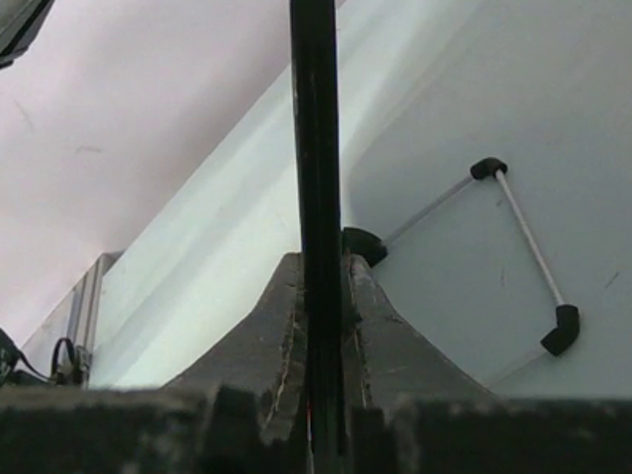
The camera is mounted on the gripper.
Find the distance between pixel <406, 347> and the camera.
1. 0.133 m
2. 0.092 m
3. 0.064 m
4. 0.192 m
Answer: 2
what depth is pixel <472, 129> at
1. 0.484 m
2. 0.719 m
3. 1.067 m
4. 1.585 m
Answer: 1
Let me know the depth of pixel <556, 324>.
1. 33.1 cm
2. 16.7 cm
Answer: 1
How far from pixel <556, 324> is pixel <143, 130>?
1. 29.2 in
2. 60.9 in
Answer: 1
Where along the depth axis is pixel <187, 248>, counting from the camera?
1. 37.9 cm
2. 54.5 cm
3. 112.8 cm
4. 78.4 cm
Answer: 4
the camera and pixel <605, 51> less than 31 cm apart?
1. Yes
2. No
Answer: 2
